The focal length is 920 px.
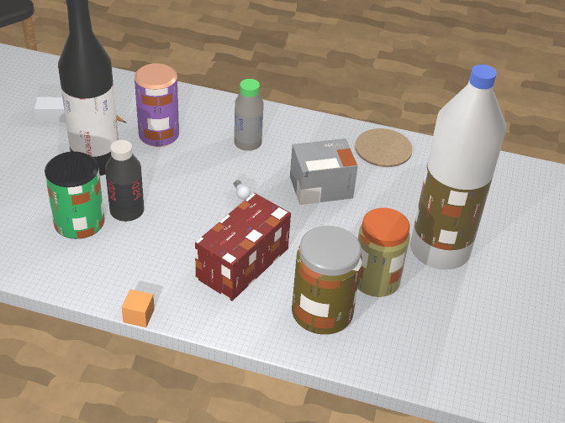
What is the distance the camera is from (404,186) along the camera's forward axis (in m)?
1.433

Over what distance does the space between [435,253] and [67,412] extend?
1.072 metres

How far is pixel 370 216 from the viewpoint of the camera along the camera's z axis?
1.214 metres

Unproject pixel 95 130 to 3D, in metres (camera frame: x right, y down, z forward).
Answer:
(-0.278, -0.120, 1.353)

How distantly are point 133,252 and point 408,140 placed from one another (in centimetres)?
49.8

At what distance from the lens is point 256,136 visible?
1.460m

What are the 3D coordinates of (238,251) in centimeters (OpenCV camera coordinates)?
(-5.8, 5.3, 121.3)

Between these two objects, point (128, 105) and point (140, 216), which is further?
point (128, 105)

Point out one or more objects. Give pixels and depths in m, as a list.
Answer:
- can (157, 104): 1.408 m
- bottle (124, 182): 1.294 m

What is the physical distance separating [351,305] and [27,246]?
47.3cm

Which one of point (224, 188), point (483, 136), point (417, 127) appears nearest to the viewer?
point (483, 136)

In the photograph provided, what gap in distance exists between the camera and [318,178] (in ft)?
4.462

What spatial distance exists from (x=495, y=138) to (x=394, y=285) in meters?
0.245

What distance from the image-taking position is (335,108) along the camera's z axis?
285.6cm

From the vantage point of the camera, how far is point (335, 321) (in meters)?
1.192

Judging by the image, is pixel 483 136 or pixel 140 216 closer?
pixel 483 136

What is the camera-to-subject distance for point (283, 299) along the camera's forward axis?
1255mm

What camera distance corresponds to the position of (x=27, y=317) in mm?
2201
